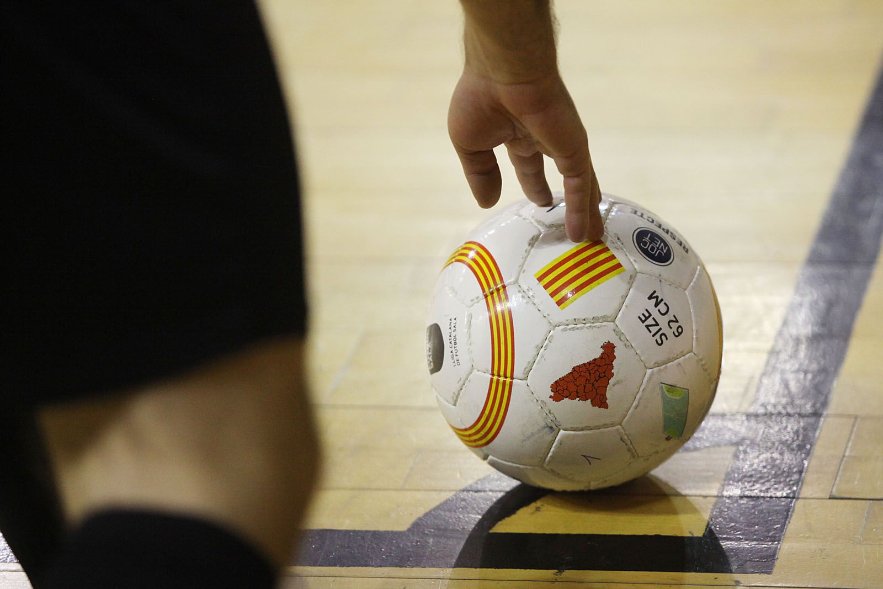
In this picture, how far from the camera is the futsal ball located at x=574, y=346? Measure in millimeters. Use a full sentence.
Looking through the camera, the futsal ball located at x=574, y=346 is about 873 millimeters away.
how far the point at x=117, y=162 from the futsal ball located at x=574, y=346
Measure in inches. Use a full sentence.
Between the point at x=117, y=162 and the futsal ball located at x=574, y=346, the distance is 15.0 inches.
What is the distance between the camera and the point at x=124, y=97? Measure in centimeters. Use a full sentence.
The range from the camera to the point at x=124, y=97 is 58.5 centimeters.
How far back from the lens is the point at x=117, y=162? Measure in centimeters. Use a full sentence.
From the lens, the point at x=117, y=162 is about 58.3 centimeters away.
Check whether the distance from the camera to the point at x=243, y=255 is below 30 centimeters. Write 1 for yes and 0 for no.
0
